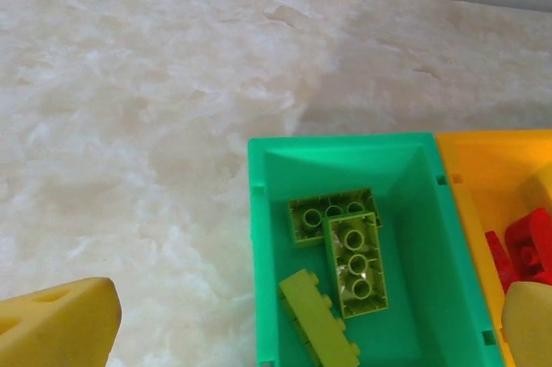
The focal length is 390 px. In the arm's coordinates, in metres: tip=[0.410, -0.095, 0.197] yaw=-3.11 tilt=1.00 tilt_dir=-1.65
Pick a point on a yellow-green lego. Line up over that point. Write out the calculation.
Yellow-green lego: at (335, 354)
Going straight down, the gripper lands at: (273, 342)
Gap right in the image ≈ 0.040 m
Gap up in the image ≈ -0.001 m
Image right, in the arm's axes = (cos(yaw), sin(yaw)) = (cos(-3.11), sin(-3.11)) = (-1.000, -0.032)
Image up, in the arm's axes = (-sin(yaw), cos(yaw)) = (0.032, -1.000)
Move = gap right × image right + gap up × image up = 0.040 × (-1.000, -0.032) + (-0.001) × (0.032, -1.000) = (-0.040, 0.000) m
New position = tip + move = (0.410, -0.095) + (-0.040, 0.000) = (0.370, -0.095) m
Distance to move = √((-0.040)² + 0.000²) = 0.040 m
Lined up to begin with (within 0.02 m)? 0.040 ≥ 0.02, so no
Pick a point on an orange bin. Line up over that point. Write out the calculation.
Orange bin: at (505, 175)
Going straight down, the gripper lands at: (273, 342)
Gap right in the image ≈ 0.181 m
Gap up in the image ≈ 0.128 m
Image right, in the arm's axes = (cos(yaw), sin(yaw)) = (cos(-3.11), sin(-3.11)) = (-1.000, -0.032)
Image up, in the arm's axes = (-sin(yaw), cos(yaw)) = (0.032, -1.000)
Move = gap right × image right + gap up × image up = 0.181 × (-1.000, -0.032) + 0.128 × (0.032, -1.000) = (-0.177, -0.134) m
New position = tip + move = (0.410, -0.095) + (-0.177, -0.134) = (0.233, -0.229) m
Distance to move = √((-0.177)² + (-0.134)²) = 0.222 m
Lined up to begin with (within 0.02 m)? 0.222 ≥ 0.02, so no
